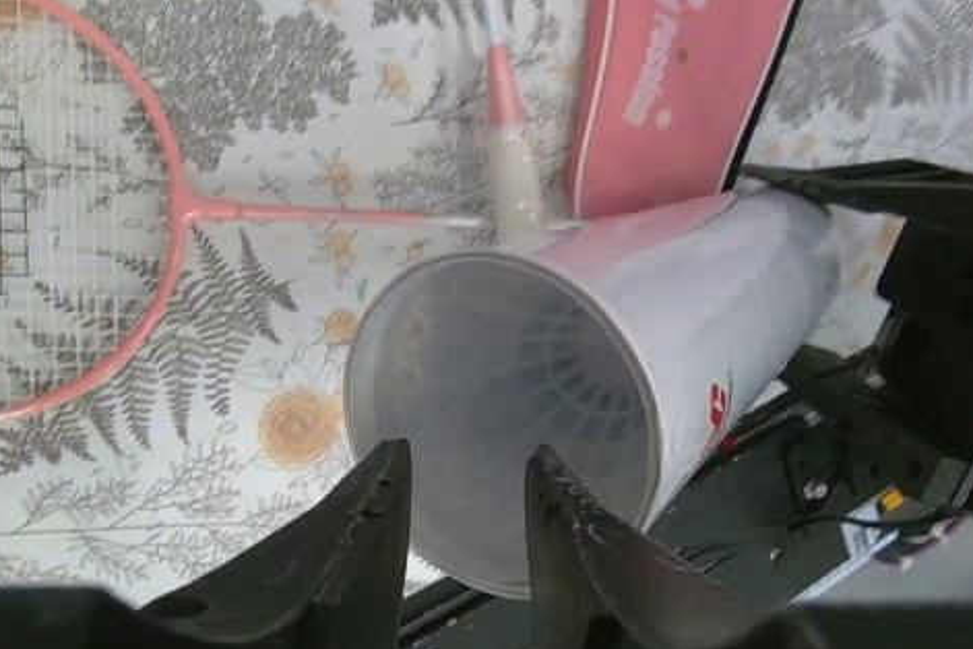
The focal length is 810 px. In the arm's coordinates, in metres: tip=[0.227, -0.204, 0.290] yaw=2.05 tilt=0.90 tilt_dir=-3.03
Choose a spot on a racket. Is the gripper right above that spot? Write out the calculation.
Racket: pixel (7, 209)
Going straight down, the gripper lands at: (419, 438)
Gap right in the image ≈ -0.101 m
Gap up in the image ≈ 0.070 m
Image right, in the arm's axes = (cos(yaw), sin(yaw)) = (cos(2.05), sin(2.05)) = (-0.461, 0.887)
Image up, in the arm's axes = (-sin(yaw), cos(yaw)) = (-0.887, -0.461)
Move = gap right * image right + gap up * image up = -0.101 * (-0.461, 0.887) + 0.070 * (-0.887, -0.461) = (-0.016, -0.122) m
New position = tip + move = (0.227, -0.204) + (-0.016, -0.122) = (0.211, -0.326) m
Length of the move = sqrt((-0.016)^2 + (-0.122)^2) = 0.123 m
Lined up (within 0.02 m)? 0.123 >= 0.02, so no
